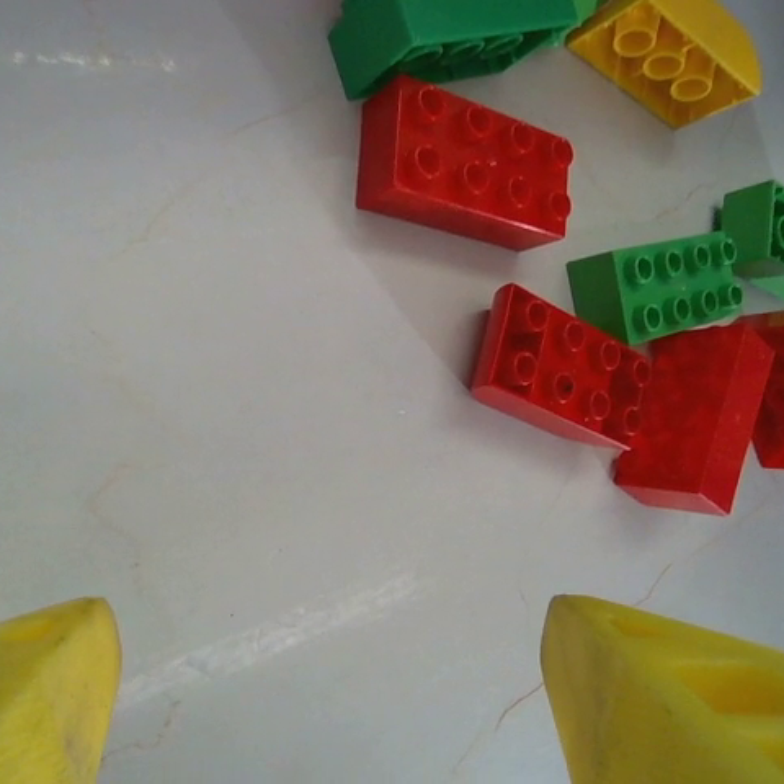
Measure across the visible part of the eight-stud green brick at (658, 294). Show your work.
Physical size: about 3.0 cm
Edges: (648, 245), (666, 333)
Size in the image = sqrt((666 - 648)^2 + (333 - 245)^2) = 90 px
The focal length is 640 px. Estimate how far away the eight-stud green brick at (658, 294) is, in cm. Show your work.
Depth = focal length * physical size / size in the image = 640 * 3.0 / 90 = 21.3 cm
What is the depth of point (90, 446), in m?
0.146
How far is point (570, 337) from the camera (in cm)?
19.1
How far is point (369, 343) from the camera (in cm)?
18.2
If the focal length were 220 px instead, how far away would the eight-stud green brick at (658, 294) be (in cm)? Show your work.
Depth = focal length * physical size / size in the image = 220 * 3.0 / 90 = 7.3 cm
